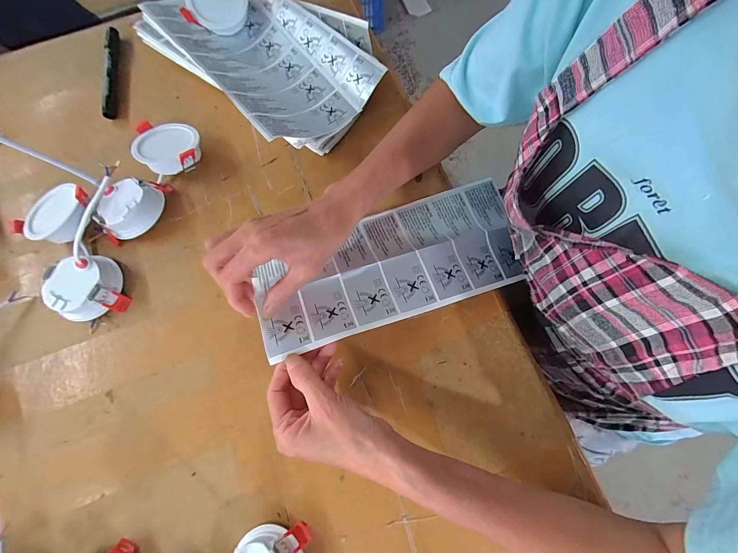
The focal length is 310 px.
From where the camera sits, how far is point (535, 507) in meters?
0.235

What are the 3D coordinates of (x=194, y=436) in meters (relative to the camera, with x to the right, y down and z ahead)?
(-0.174, 0.159, 0.310)

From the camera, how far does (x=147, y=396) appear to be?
321 millimetres

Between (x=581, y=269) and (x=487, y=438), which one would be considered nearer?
(x=581, y=269)

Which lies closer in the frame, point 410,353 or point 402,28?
point 410,353

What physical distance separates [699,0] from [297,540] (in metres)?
0.450

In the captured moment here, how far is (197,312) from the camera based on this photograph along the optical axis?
0.344 m

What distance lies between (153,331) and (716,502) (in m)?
0.497

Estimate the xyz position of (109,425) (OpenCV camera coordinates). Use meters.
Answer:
(-0.263, 0.150, 0.314)

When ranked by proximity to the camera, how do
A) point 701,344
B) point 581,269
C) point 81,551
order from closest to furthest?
point 701,344
point 581,269
point 81,551

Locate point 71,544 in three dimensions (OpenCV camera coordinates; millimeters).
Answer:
(-280, 252, 292)

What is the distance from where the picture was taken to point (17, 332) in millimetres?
342

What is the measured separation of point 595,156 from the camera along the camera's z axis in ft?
0.697

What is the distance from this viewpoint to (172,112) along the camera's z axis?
41.3cm

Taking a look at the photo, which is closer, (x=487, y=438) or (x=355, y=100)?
(x=487, y=438)

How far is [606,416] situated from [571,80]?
0.366 meters

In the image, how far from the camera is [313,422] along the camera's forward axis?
0.235m

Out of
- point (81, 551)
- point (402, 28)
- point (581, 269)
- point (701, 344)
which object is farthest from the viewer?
point (402, 28)

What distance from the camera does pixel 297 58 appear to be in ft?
1.255

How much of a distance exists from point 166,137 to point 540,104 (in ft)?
1.292

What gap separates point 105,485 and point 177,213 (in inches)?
11.32

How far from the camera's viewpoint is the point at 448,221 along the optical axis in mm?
352

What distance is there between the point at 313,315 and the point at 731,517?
1.034 ft
